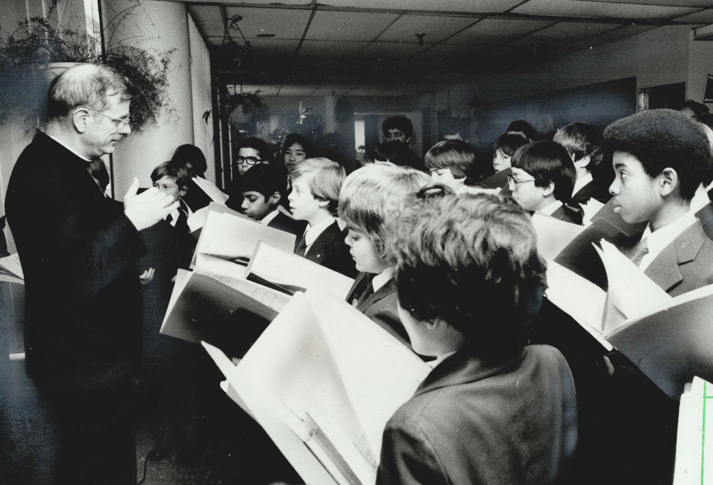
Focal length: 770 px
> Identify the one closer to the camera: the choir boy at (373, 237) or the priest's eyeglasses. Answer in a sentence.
I'd say the choir boy.
